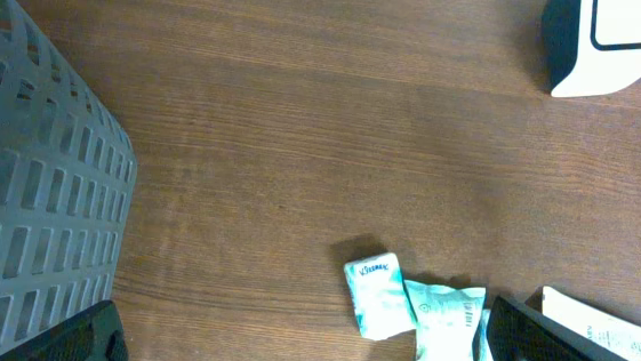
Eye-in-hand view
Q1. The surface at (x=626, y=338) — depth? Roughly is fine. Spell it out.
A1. thirty-nine centimetres

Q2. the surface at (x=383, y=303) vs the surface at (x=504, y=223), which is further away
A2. the surface at (x=504, y=223)

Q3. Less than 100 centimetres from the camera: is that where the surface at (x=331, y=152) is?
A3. yes

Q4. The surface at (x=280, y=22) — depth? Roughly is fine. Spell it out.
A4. forty-four centimetres

